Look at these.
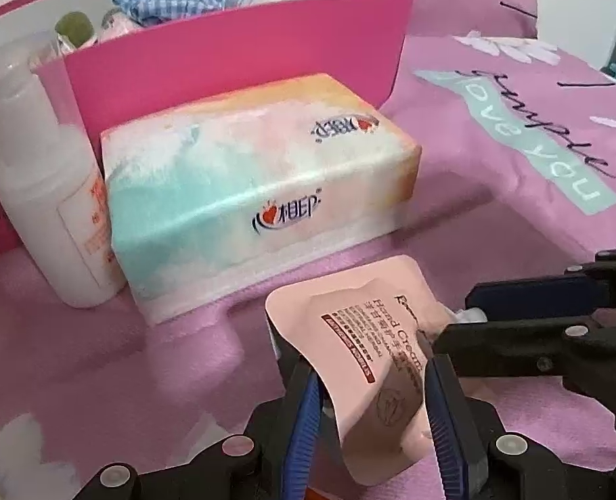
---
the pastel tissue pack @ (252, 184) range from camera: 0.14 m
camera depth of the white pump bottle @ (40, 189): 0.13 m
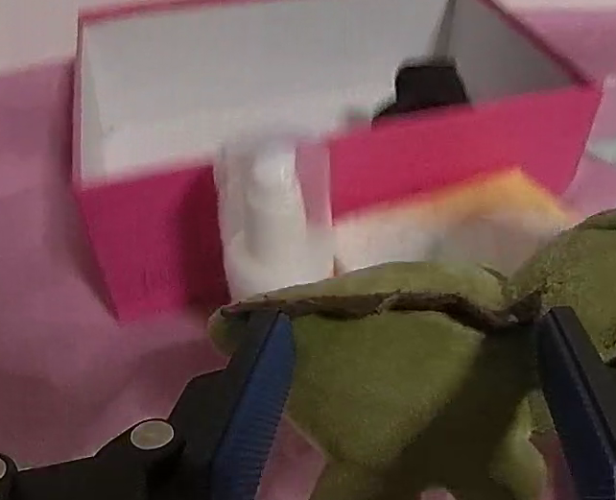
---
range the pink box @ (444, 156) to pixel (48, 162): 0.29 m
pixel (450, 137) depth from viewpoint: 0.28 m
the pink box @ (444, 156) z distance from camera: 0.28 m
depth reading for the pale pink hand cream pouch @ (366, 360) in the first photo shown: 0.12 m
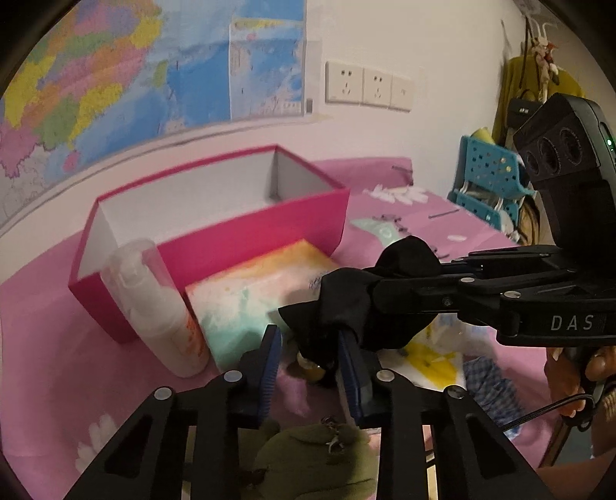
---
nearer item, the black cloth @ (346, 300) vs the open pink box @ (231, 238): the black cloth
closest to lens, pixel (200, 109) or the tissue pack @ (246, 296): the tissue pack @ (246, 296)
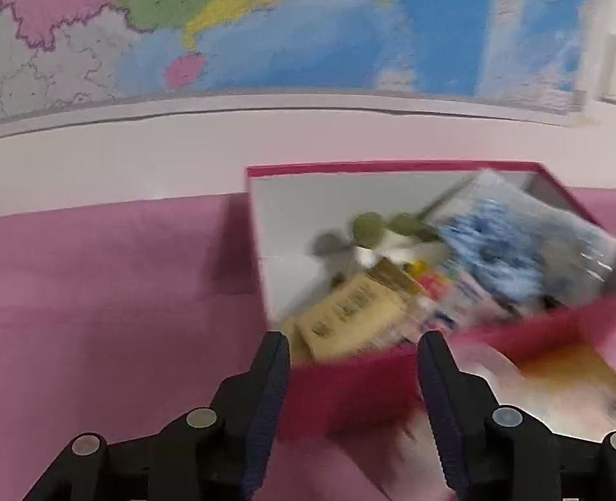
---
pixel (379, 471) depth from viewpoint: 0.22 m
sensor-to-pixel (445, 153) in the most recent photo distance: 0.38 m
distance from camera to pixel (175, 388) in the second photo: 0.27 m
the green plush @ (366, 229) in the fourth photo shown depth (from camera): 0.29 m
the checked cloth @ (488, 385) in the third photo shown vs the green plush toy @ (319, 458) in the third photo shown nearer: the green plush toy
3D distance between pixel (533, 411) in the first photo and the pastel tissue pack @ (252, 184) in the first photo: 0.14 m
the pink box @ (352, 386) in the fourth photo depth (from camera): 0.20 m
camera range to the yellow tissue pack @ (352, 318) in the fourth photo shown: 0.22 m
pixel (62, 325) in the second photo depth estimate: 0.30 m
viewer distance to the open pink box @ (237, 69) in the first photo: 0.19 m
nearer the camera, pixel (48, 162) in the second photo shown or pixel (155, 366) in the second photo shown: pixel (155, 366) in the second photo shown
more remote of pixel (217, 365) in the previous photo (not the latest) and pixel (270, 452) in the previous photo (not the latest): pixel (217, 365) in the previous photo (not the latest)
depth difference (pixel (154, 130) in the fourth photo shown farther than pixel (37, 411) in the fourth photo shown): 0.10 m
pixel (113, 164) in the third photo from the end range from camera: 0.39 m
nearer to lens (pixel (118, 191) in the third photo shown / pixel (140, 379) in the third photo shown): pixel (140, 379) in the third photo shown
